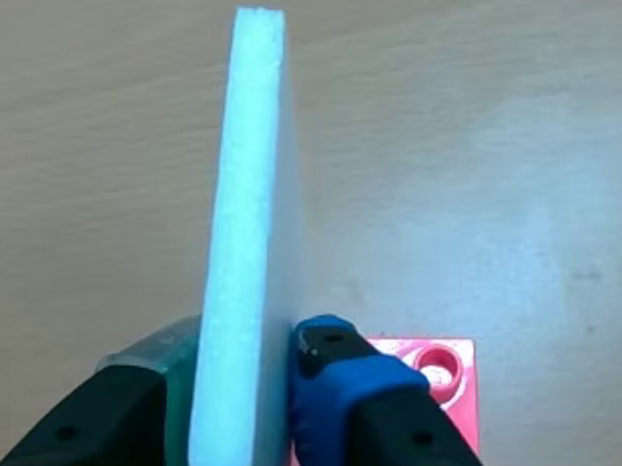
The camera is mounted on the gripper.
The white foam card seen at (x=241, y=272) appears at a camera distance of 93mm.
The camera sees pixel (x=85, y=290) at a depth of 185mm.
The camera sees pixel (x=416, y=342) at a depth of 152mm.
